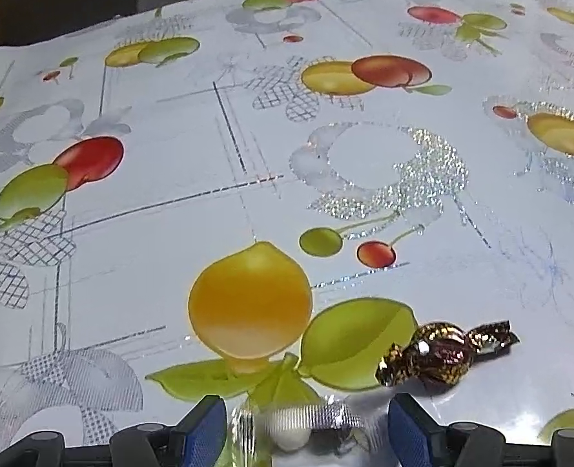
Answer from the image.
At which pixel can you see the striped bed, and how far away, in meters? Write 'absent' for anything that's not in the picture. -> absent
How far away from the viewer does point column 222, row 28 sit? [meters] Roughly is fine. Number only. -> 0.44
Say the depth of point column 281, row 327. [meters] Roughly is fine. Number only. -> 0.19
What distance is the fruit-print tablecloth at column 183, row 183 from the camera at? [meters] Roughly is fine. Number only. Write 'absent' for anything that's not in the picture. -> 0.27
